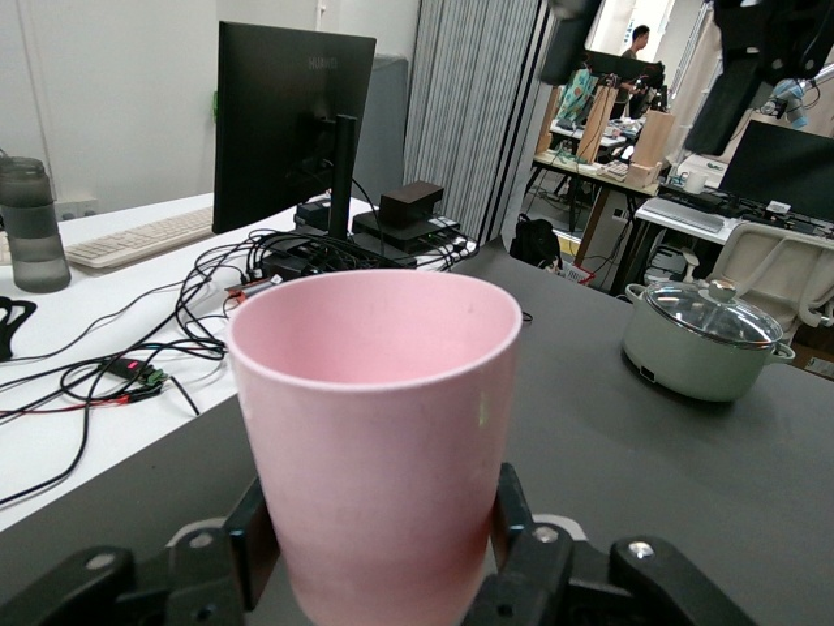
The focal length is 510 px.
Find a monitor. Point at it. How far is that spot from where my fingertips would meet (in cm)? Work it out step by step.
Where the fingertips would meet: pixel (389, 509), depth ≈ 16.4 cm
Monitor: pixel (289, 131), depth ≈ 89.9 cm
Forward = object depth − fingertip depth = 89.9 − 16.4 = 73.5 cm
Right of the fingertips ≈ -22.4 cm
Down from the fingertips ≈ -39.7 cm
Distance = √(forward² + right² + down²) = √(73.5² + (-22.4)² + (-39.7)²) = 86.5 cm
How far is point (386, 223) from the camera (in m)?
1.266
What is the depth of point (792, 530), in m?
0.682
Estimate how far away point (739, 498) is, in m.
0.715
